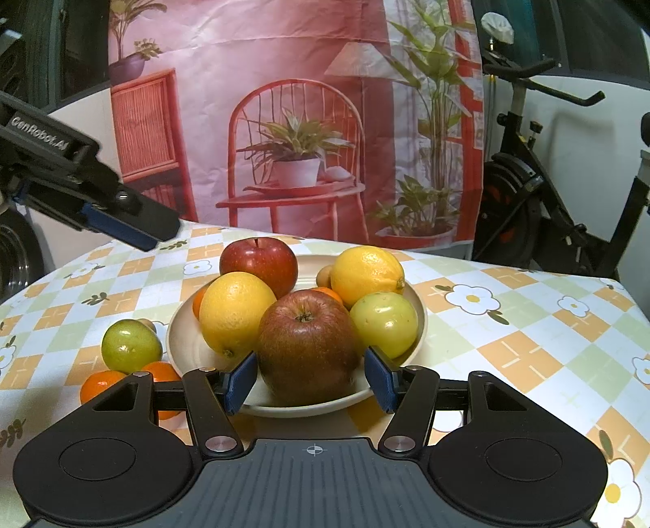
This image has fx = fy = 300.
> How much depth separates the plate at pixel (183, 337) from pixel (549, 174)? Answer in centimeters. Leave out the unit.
74.8
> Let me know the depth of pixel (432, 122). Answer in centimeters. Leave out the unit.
87.5
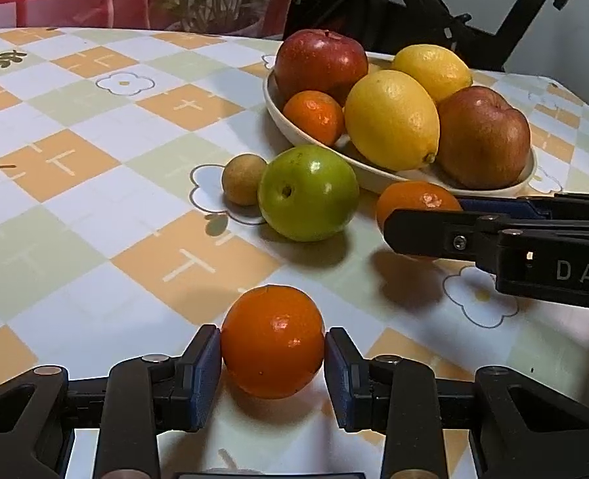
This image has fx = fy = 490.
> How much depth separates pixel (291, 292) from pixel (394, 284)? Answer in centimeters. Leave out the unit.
7.8
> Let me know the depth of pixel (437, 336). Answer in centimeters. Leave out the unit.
20.7
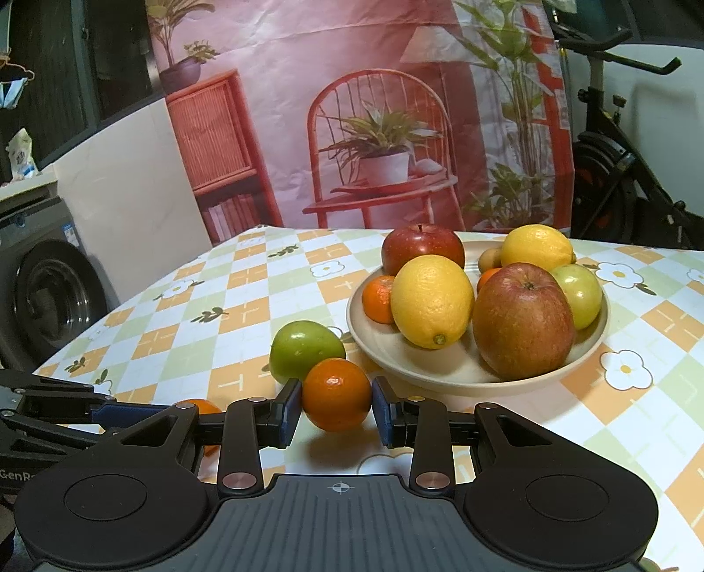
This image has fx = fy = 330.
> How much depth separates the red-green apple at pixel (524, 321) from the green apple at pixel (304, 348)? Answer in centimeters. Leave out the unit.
4.8
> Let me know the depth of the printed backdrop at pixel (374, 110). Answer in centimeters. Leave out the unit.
76.8
